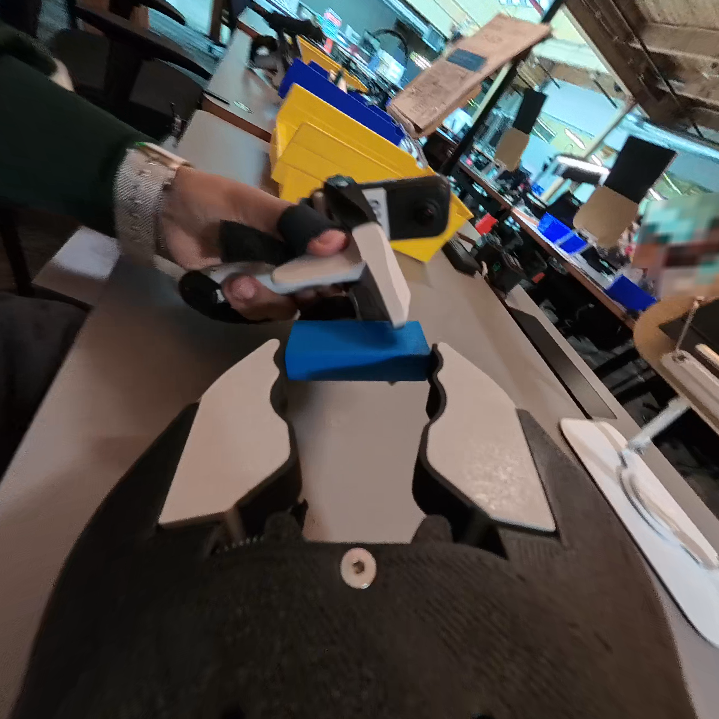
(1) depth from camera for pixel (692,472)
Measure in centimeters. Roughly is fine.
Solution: 249 cm
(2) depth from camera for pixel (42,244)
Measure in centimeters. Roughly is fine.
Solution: 96 cm
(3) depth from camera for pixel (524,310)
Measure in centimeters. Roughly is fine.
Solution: 65 cm
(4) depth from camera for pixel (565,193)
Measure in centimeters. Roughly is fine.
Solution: 308 cm
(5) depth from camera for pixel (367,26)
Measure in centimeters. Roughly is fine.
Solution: 478 cm
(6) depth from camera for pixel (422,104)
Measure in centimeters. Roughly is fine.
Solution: 102 cm
